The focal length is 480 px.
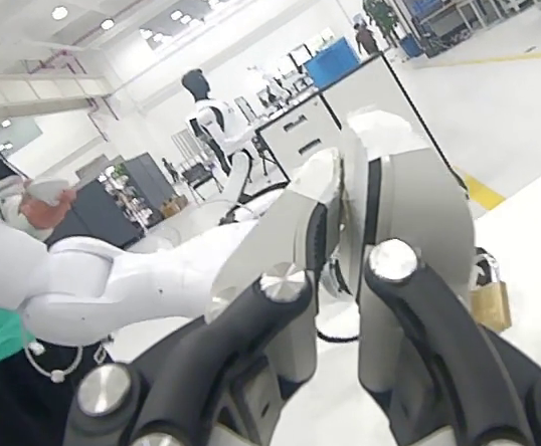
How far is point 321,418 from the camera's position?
563 millimetres

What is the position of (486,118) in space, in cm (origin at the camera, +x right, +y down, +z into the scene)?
(165.2, -78.6, 343.4)

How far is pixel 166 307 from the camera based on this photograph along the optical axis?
0.577m

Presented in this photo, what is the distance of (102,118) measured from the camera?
22.064ft

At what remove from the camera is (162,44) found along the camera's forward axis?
6431 millimetres

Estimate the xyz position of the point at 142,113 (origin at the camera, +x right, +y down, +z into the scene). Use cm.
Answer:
(-172.3, -151.2, 656.9)

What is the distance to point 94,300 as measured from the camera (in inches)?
23.32

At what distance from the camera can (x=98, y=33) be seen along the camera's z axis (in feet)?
21.175

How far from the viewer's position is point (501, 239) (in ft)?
2.018

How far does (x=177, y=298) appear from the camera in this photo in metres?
0.567

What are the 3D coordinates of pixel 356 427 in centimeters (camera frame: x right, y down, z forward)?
(9.1, 20.7, 51.4)

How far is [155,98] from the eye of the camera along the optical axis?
21.378 ft
